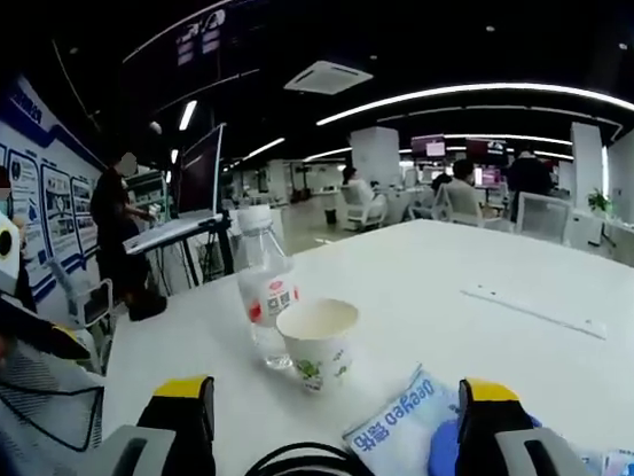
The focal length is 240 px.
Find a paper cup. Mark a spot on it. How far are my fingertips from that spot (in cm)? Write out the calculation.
Where the fingertips would meet: at (353, 373), depth ≈ 12.8 cm
Paper cup: at (313, 327), depth ≈ 20.0 cm
Forward = object depth - fingertip depth = 20.0 - 12.8 = 7.2 cm
Right of the fingertips ≈ -2.8 cm
Down from the fingertips ≈ -1.1 cm
Distance = √(forward² + right² + down²) = √(7.2² + (-2.8)² + (-1.1)²) = 7.8 cm
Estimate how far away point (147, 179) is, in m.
3.660
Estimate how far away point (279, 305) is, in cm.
23.1
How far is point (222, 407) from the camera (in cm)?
20.3
